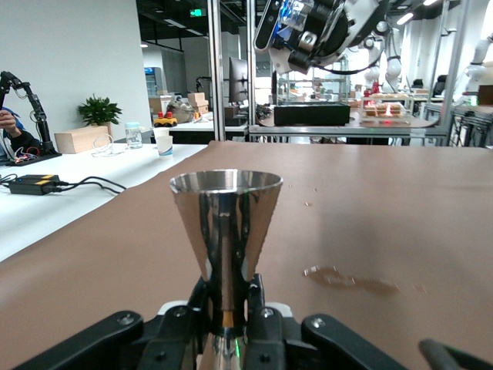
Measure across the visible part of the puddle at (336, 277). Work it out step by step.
True size ≈ 12.6 cm
Edge pixels: (302, 271), (399, 290)
Size in pixels = √((399 − 302)² + (290 − 271)²) = 99 px
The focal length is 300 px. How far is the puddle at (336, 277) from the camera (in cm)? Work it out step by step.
Depth = focal length × true size / size in pixels = 300 × 12.6 / 99 = 38.2 cm
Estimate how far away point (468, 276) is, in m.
0.405
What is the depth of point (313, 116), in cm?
191.2
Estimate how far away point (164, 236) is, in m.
0.542
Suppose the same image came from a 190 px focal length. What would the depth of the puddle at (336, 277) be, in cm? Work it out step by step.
Depth = focal length × true size / size in pixels = 190 × 12.6 / 99 = 24.2 cm
